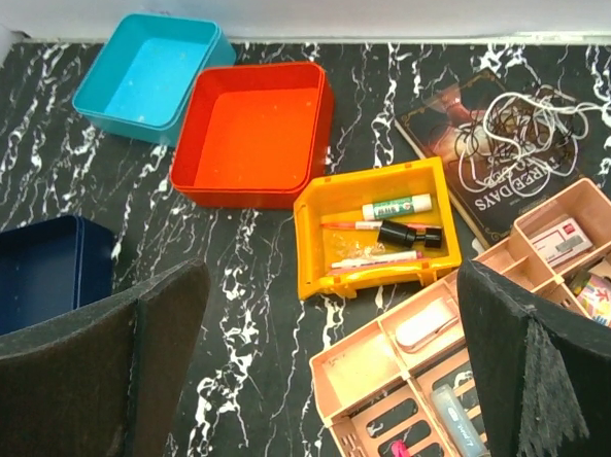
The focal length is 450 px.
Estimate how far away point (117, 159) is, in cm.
66.6
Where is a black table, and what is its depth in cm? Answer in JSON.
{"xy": [370, 88], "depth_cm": 61.9}
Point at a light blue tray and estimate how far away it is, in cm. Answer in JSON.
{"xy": [147, 72], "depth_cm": 71.5}
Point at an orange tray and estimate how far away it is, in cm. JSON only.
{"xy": [246, 134], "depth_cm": 62.9}
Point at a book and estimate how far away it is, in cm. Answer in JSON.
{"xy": [441, 122], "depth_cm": 56.2}
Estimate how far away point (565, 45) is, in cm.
57.9
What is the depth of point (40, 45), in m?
0.799
